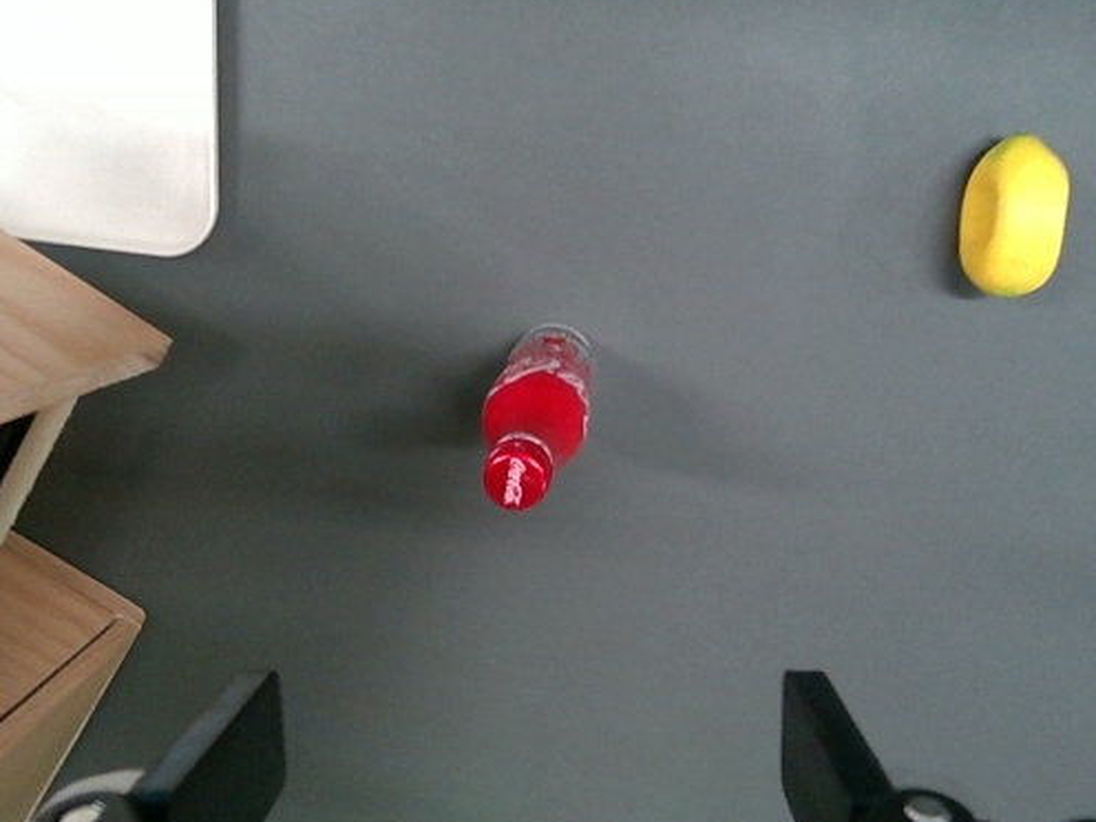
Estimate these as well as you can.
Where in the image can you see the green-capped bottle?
Not found
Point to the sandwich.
Not in frame
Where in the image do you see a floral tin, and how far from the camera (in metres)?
Not in view
